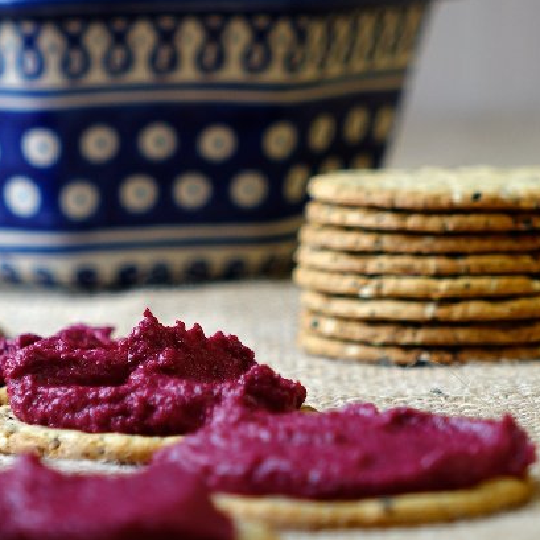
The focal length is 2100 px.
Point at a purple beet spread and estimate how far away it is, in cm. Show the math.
Pixel: (349, 452)
Opposite edges: (153, 460), (534, 449)
Size in the image = √((534 − 153)² + (460 − 449)²) = 381 px
Actual size ≈ 5.9 cm
Distance from the camera = focal length × actual size ÷ size in the image = 2100 × 5.9 ÷ 381 = 32.5 cm
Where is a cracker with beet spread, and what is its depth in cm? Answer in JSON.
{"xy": [60, 535], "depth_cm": 28.9}
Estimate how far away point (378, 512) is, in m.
0.311
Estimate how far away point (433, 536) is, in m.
0.307
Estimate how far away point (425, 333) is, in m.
0.423
